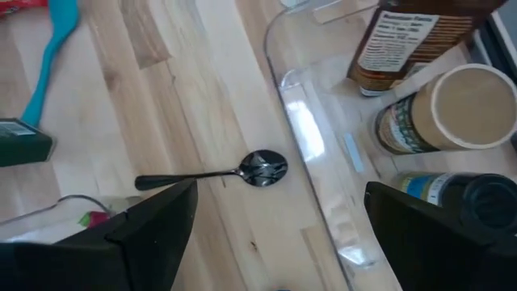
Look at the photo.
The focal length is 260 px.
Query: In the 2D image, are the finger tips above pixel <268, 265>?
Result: yes
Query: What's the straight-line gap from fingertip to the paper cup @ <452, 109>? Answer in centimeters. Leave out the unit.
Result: 14.3
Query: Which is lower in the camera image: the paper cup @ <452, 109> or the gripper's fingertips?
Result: the gripper's fingertips
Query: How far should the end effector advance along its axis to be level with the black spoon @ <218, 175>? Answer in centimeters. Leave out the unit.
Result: 16.6
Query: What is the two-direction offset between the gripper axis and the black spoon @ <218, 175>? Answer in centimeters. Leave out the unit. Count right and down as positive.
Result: (-5.5, 7.6)
